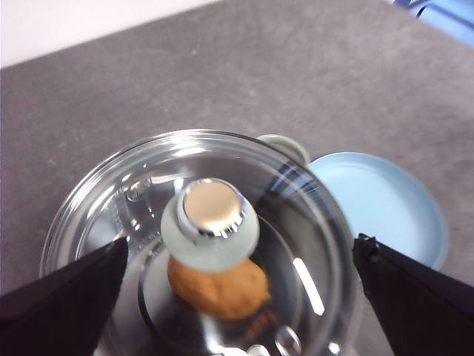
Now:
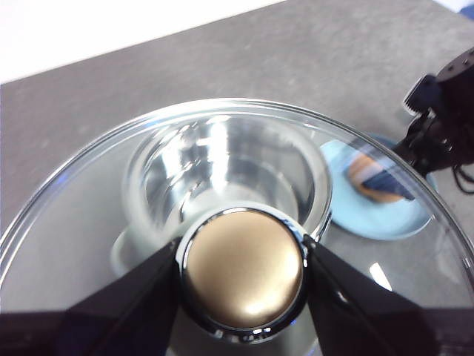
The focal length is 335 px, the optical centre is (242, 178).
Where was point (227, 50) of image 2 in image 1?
[170, 56]
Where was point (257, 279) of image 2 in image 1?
moved
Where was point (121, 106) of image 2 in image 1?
[36, 138]
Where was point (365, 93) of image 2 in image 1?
[335, 102]
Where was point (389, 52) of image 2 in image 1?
[350, 54]
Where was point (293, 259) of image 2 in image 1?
moved
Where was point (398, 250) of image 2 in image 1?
hidden
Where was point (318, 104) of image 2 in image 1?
[287, 119]
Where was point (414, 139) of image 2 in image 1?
moved
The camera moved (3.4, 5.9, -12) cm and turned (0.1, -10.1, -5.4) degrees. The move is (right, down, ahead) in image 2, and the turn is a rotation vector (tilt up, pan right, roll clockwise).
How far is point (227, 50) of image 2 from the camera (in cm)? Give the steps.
Same point in image 1: (170, 56)
Lens distortion: small
Corrected for the turn = (170, 56) rotated by (-0.1, 10.1, 5.4) degrees = (242, 56)
Parallax in x = 242 - 227 = 15 px
Pixels from centre = 242 - 242 = 0 px
Depth = (focal length × move right - pixels from centre × move ahead) / parallax = (335 × 3.4 - 0 × (-12)) / 15 = (1139 - 0) / 15 = 1139 / 15 = 75.9 cm
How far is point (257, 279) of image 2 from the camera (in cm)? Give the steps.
Same point in image 1: it moved, so can't triangulate
Estimated depth ≈ 10.1 cm
